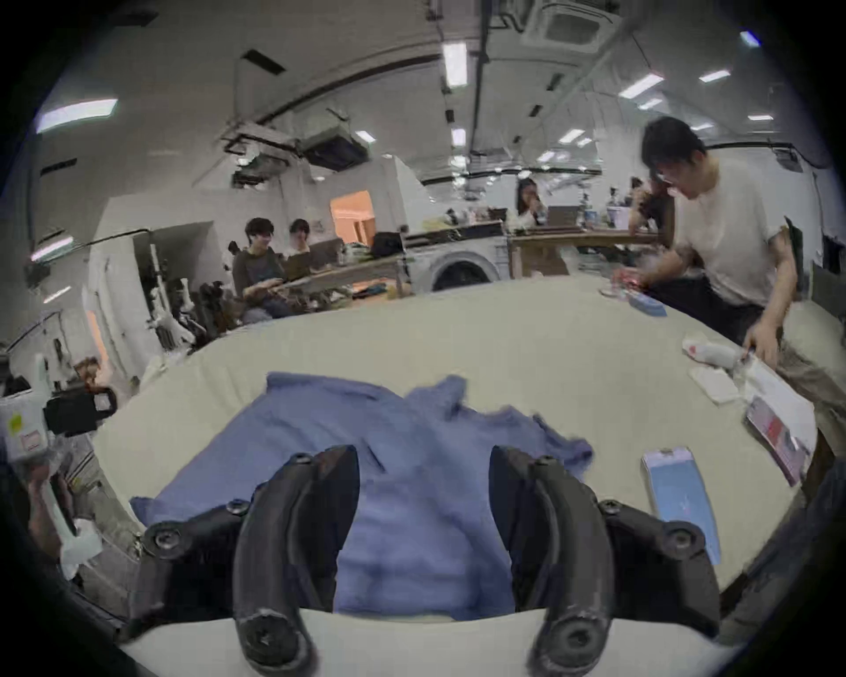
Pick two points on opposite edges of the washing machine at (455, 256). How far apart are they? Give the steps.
Real size ≈ 60.8 cm
Opposite edges: (405, 265), (508, 248)
Size in pixels = √((508 − 405)² + (265 − 248)²) = 104 px
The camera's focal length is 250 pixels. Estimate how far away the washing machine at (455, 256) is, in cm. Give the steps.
Depth = focal length × real size ÷ size in pixels = 250 × 60.8 ÷ 104 = 146.2 cm
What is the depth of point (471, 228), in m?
1.31
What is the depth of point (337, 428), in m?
0.34
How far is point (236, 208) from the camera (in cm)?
398.8
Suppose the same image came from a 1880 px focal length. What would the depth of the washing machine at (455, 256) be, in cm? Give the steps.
Depth = focal length × real size ÷ size in pixels = 1880 × 60.8 ÷ 104 = 1099.1 cm
